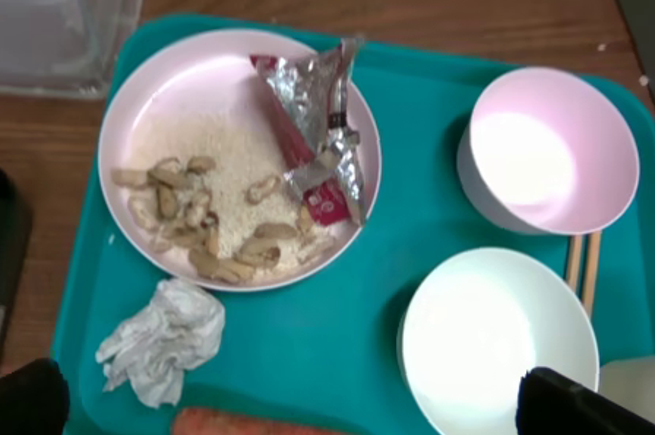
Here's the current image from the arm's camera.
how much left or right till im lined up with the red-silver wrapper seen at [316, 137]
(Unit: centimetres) right: 1.4
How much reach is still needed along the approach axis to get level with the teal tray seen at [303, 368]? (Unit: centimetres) 15.8
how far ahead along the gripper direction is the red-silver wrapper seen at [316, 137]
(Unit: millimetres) 213
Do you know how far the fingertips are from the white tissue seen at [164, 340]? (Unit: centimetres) 19.7
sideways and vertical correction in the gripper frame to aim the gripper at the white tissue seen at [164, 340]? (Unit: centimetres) left: 7.4 / down: 11.2
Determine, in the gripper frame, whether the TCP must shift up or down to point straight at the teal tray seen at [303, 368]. down
